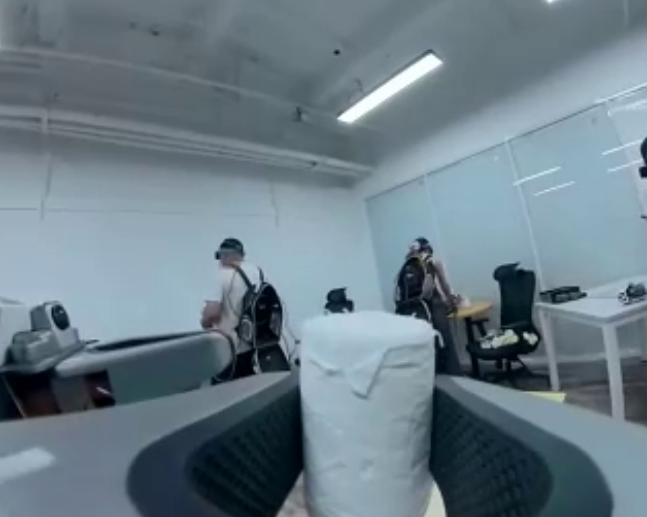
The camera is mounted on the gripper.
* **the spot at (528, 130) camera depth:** 2.5 meters
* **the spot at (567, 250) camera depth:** 2.3 meters
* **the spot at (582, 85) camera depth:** 2.0 meters
